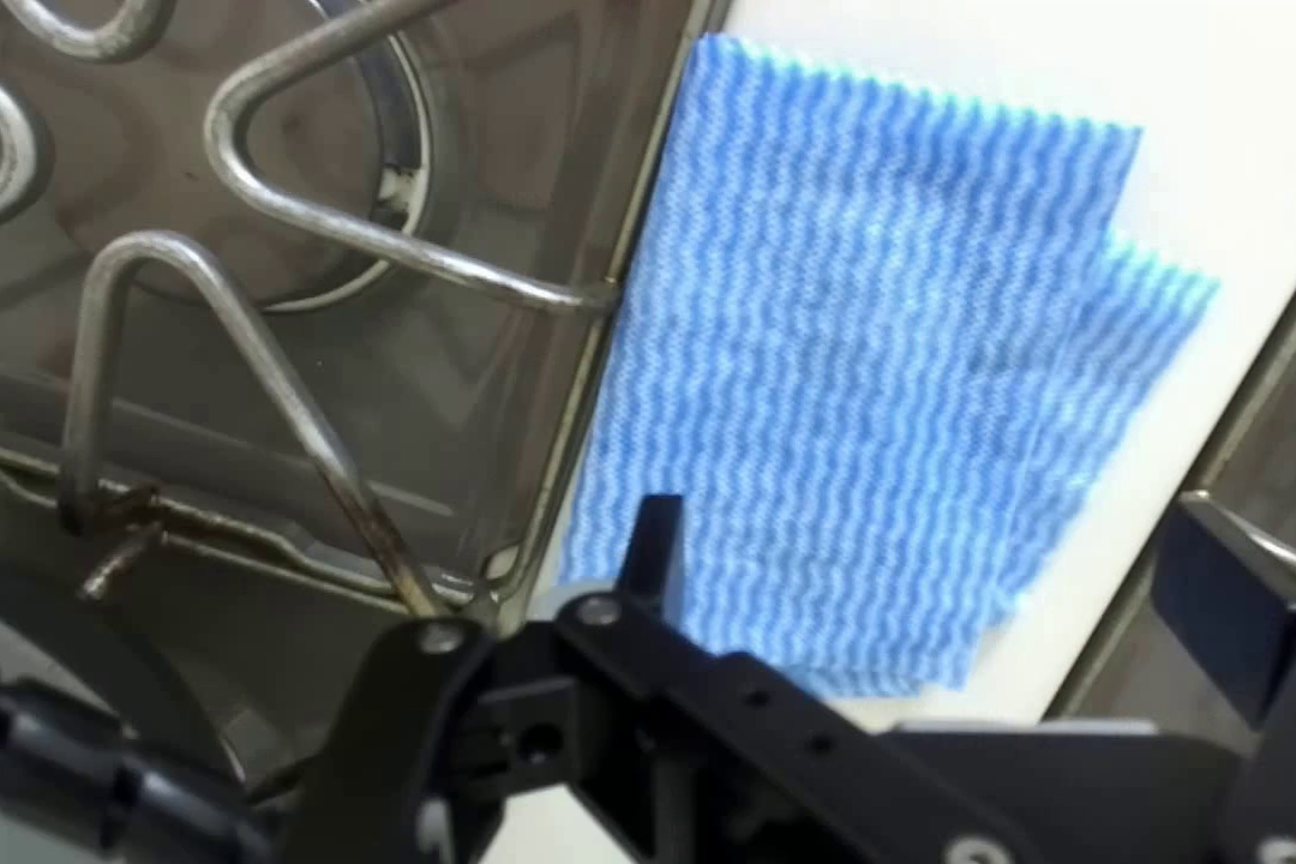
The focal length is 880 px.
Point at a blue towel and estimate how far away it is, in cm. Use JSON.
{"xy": [898, 337], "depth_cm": 23.1}
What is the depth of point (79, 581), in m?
0.250
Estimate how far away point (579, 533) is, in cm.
24.7
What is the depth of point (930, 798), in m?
0.075
